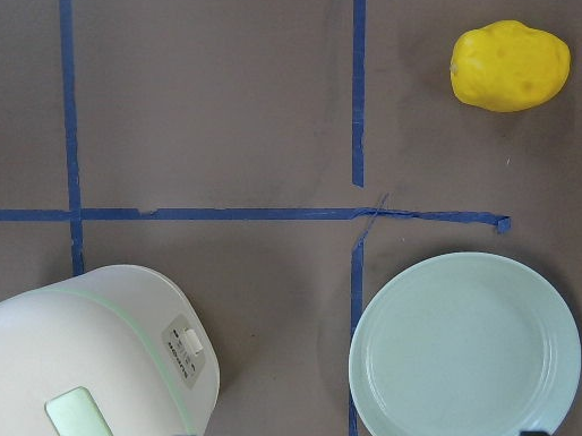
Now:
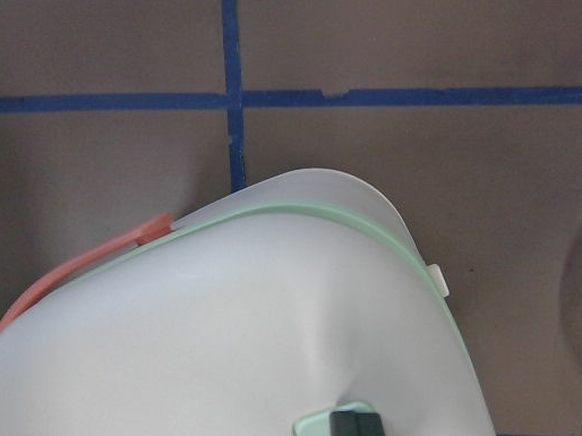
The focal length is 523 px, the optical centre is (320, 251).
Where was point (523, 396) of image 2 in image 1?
[301, 434]
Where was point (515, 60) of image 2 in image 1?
[269, 191]
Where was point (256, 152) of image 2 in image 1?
[91, 251]
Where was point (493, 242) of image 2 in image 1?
[266, 315]
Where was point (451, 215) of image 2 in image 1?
[235, 296]
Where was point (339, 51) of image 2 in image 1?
[149, 183]
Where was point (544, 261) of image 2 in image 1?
[303, 328]
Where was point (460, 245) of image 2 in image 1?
[243, 317]
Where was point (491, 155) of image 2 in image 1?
[259, 254]
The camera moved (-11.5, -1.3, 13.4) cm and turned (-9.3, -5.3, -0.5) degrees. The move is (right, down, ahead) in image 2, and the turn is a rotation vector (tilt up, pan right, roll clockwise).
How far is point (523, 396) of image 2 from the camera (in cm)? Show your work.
In image 1: (301, 434)
Lens distortion: small
Without the rotation = (301, 434) rotated by (9.3, 5.3, 0.5) degrees = (348, 343)
Disparity in x = 348 - 523 = -175 px
Pixels from centre = 348 - 320 = 28 px
Depth = (focal length × move right - pixels from centre × move ahead) / disparity = (523 × (-11.5) - 28 × 13.4) / (-175) = (-6014.5 - 375.2) / (-175) = -6389.7 / (-175) = 36.5 cm
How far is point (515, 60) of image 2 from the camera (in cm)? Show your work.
In image 1: (269, 191)
Lens distortion: small
Without the rotation = (269, 191) rotated by (9.3, 5.3, 0.5) degrees = (318, 103)
Disparity in x = 318 - 515 = -197 px
Pixels from centre = 318 - 320 = -2 px
Depth = (focal length × move right - pixels from centre × move ahead) / disparity = (523 × (-11.5) - (-2) × 13.4) / (-197) = (-6014.5 - (-26.8)) / (-197) = -5987.7 / (-197) = 30.4 cm
